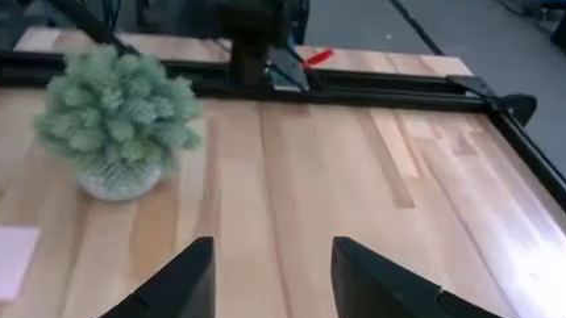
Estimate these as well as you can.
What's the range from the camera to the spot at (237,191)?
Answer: about 18.5 inches
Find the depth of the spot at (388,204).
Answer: about 19.4 inches
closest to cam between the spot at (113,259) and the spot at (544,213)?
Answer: the spot at (113,259)
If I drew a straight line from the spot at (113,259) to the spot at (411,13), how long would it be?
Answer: about 135.1 inches
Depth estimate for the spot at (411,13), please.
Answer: about 133.8 inches
